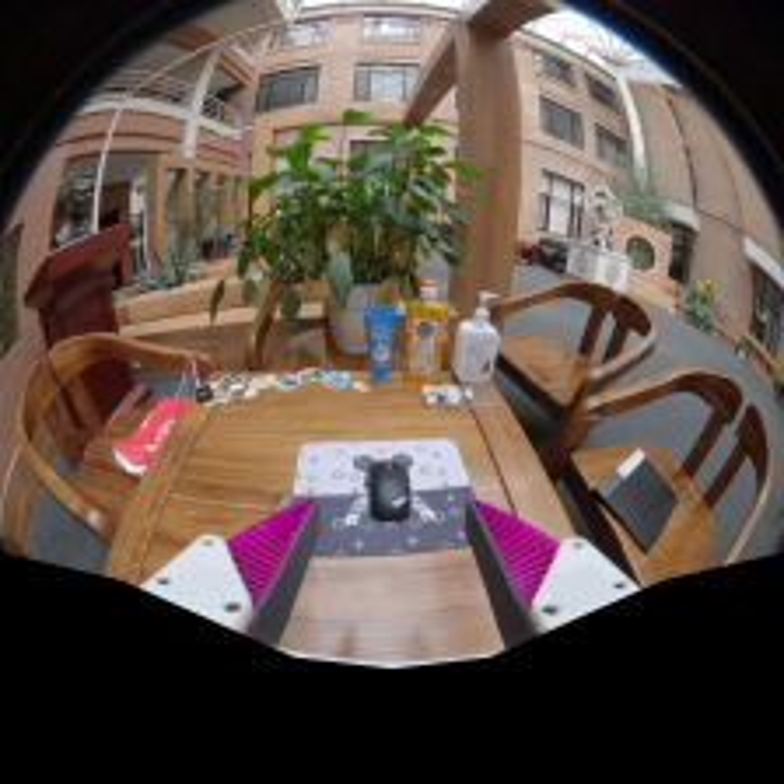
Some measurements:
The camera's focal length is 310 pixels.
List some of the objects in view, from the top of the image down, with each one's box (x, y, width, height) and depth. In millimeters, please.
- orange liquid bottle: [402, 280, 46, 105]; 573 mm
- wooden chair: [490, 284, 168, 136]; 1059 mm
- white pump bottle: [452, 290, 48, 95]; 607 mm
- blue tube: [364, 308, 32, 77]; 593 mm
- small sticker: [322, 371, 28, 17]; 661 mm
- red bag: [112, 399, 77, 77]; 701 mm
- gray mouse pad: [294, 438, 178, 118]; 439 mm
- black computer mouse: [368, 462, 42, 60]; 383 mm

